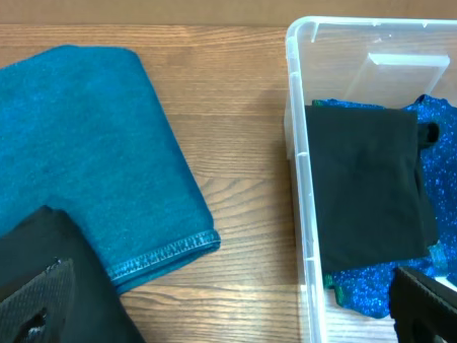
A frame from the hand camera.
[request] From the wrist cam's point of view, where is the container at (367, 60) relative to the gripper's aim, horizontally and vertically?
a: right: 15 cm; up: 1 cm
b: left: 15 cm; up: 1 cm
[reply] a: right: 15 cm; up: 1 cm
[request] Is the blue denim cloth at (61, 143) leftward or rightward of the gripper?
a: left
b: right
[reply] a: left
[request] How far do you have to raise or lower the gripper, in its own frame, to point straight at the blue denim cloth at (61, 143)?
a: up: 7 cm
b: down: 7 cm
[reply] b: down: 7 cm
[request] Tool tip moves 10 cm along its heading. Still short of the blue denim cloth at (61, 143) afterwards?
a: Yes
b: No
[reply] a: Yes
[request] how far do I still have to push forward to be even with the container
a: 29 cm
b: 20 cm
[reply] a: 29 cm
